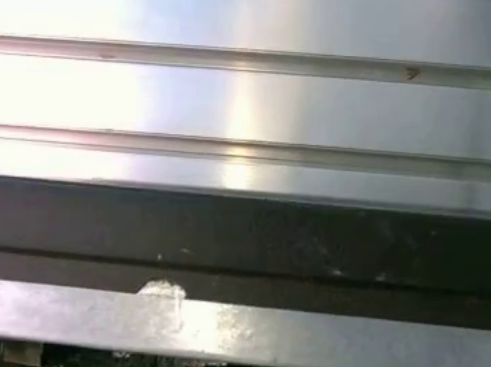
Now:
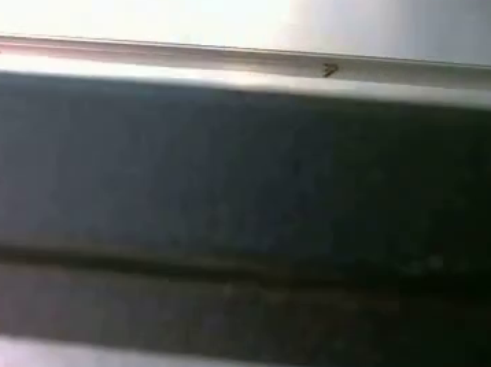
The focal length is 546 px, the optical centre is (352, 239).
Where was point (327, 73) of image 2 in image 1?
[410, 76]
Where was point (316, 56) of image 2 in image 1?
[402, 63]
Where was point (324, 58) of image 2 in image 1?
[409, 65]
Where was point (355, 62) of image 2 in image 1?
[439, 67]
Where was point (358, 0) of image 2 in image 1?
[441, 12]
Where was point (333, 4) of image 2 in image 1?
[419, 16]
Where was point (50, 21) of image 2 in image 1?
[167, 30]
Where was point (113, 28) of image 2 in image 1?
[224, 36]
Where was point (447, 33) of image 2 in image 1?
out of view
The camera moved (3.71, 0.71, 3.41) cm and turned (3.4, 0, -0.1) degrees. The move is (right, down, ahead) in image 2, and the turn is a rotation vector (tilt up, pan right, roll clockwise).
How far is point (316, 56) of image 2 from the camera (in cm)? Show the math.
Match in image 1: (402, 63)
Lens distortion: small
Without the rotation = (402, 63) rotated by (-3.4, 0, 0.1) degrees = (401, 98)
Disparity in x = 401 - 316 = 85 px
Pixels from centre = 401 - 352 = 49 px
Depth = (focal length * move right - pixels from centre * move ahead) / disparity = (546 * 3.71 - 49 * 3.41) / 85 = (2025.66 - 167.09) / 85 = 1858.57 / 85 = 21.9 cm
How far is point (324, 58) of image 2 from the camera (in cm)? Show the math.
Match in image 1: (409, 65)
Lens distortion: small
Without the rotation = (409, 65) rotated by (-3.4, 0, 0.1) degrees = (408, 100)
Disparity in x = 408 - 324 = 84 px
Pixels from centre = 408 - 352 = 56 px
Depth = (focal length * move right - pixels from centre * move ahead) / disparity = (546 * 3.71 - 56 * 3.41) / 84 = (2025.66 - 190.96) / 84 = 1834.7 / 84 = 21.8 cm
